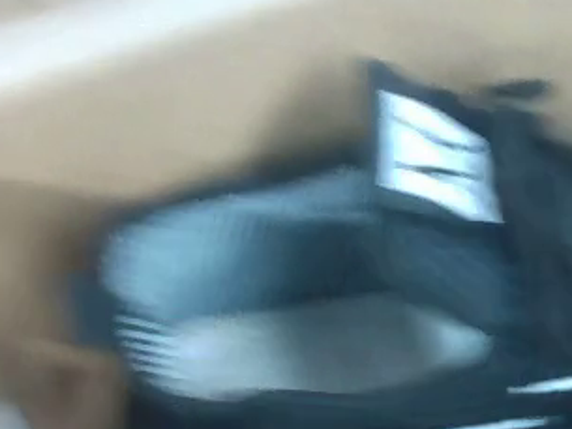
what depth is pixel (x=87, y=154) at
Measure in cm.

33.3 cm.

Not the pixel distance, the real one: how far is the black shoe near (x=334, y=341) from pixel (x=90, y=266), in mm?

About 81 mm, straight-line.

